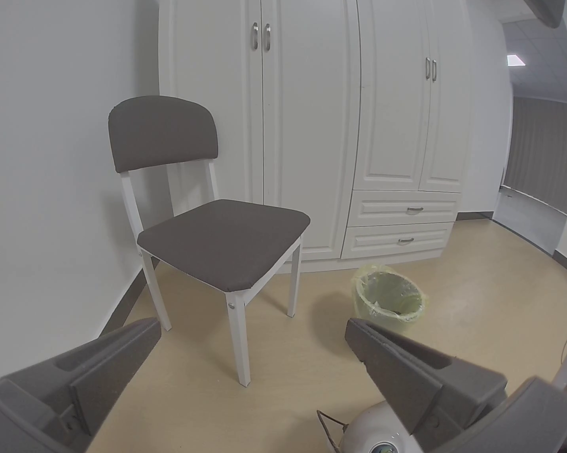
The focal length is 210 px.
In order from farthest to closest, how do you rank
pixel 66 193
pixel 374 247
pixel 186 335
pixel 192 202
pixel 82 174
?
1. pixel 374 247
2. pixel 192 202
3. pixel 186 335
4. pixel 82 174
5. pixel 66 193

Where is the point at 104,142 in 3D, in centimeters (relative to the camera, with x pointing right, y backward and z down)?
(-65.9, -55.4, -31.8)

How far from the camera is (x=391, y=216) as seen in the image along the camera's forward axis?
1.012 meters

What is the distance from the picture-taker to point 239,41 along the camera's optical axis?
22.76 inches

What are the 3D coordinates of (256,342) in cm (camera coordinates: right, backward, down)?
(-8.5, -67.4, 41.6)

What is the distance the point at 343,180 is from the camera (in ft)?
2.905

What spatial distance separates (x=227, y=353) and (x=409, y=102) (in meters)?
1.260

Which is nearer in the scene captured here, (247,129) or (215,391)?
(215,391)

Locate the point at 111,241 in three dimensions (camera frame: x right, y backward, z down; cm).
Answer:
(-65.4, -62.2, 6.2)

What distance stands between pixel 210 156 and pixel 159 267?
73.3 centimetres

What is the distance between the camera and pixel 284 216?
1.990 feet

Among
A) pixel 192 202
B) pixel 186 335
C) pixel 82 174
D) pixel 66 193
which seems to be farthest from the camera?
pixel 192 202

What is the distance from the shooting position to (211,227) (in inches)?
20.41

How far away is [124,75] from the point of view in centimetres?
60.0

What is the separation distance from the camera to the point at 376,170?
0.891m

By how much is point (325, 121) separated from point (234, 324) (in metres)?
0.772

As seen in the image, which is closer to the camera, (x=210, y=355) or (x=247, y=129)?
(x=210, y=355)

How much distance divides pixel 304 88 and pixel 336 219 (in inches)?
22.94

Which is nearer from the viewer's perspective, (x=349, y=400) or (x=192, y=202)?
(x=349, y=400)

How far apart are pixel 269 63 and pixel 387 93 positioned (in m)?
0.511

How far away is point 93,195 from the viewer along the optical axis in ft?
1.707

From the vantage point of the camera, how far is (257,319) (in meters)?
0.772

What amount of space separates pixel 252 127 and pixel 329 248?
66.2 centimetres
